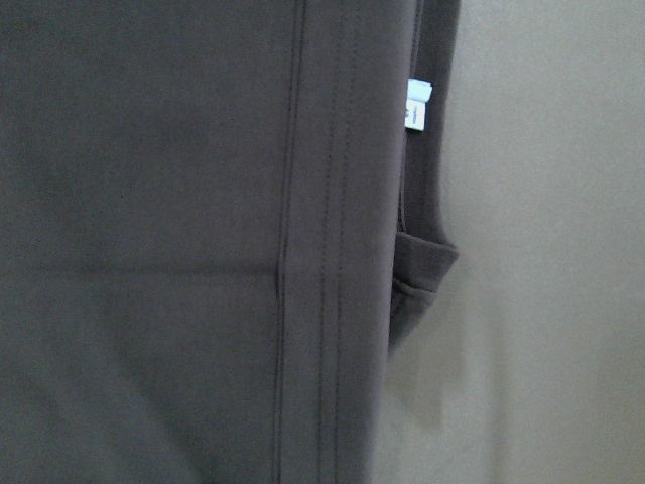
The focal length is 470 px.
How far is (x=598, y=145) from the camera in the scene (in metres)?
0.186

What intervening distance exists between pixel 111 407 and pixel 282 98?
5.14 inches

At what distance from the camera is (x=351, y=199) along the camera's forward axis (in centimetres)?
17.1

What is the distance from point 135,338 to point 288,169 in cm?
8.4

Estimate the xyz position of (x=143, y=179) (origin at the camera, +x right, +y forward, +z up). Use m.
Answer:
(-0.067, 0.173, 0.022)

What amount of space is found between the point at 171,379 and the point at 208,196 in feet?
0.227

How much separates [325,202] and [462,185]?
2.16 inches

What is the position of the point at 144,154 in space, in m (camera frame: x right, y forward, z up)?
(-0.066, 0.173, 0.032)

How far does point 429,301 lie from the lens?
6.90 inches

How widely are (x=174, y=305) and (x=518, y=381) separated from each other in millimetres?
136

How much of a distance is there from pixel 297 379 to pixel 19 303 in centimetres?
10.5

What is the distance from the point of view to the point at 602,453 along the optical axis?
18.5cm

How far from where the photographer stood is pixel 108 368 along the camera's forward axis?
170 millimetres

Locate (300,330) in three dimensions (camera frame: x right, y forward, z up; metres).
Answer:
(-0.009, 0.174, -0.033)

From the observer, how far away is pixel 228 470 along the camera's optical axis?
174 millimetres

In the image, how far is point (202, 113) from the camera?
0.571 ft

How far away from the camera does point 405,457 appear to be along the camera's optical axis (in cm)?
18.0

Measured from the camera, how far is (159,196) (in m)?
0.173
